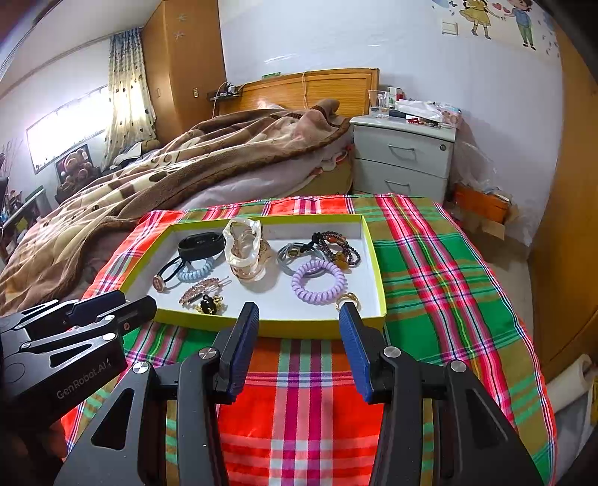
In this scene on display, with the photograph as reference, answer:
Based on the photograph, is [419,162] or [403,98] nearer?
[419,162]

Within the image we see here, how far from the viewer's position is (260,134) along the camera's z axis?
0.986 meters

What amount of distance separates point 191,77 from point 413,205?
2.081m

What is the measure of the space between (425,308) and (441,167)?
68.2cm

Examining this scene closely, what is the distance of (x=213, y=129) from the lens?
1.220 metres

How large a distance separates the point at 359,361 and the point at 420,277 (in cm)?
18.6

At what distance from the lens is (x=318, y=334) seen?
0.177 m

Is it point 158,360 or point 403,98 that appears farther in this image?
point 403,98

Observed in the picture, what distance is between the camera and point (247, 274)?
0.234 metres

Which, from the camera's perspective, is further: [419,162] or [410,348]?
[419,162]

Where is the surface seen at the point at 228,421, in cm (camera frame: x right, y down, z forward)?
(-5.1, 12.6, 13.1)

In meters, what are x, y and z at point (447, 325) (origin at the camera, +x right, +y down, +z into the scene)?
(0.140, 0.069, 0.173)

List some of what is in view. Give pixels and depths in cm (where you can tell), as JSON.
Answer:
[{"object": "gold ring", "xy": [348, 297]}, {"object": "yellow-rimmed white tray", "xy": [378, 276], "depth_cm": 19.2}, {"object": "wooden wardrobe", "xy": [568, 224]}, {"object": "purple coil tie", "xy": [318, 282]}]

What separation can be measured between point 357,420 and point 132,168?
1.454 m

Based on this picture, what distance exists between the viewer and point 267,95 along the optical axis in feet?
4.495

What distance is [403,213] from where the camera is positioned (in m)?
0.326

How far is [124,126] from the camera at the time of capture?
1.628 meters

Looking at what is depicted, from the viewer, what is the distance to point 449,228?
285 mm
